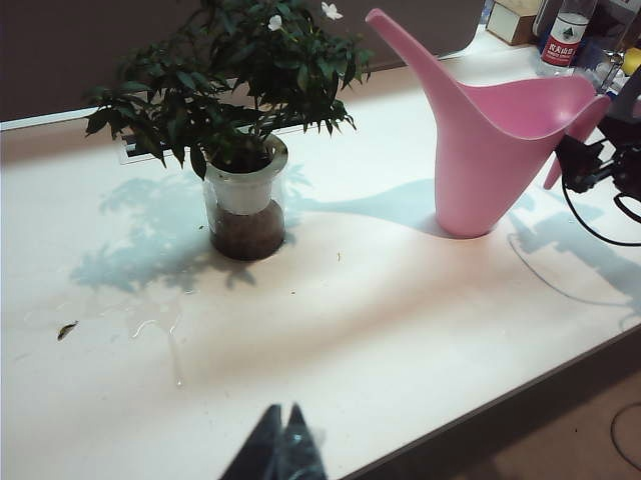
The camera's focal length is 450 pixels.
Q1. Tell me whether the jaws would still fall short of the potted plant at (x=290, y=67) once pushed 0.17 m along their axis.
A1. Yes.

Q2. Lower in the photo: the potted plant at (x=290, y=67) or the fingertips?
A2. The fingertips.

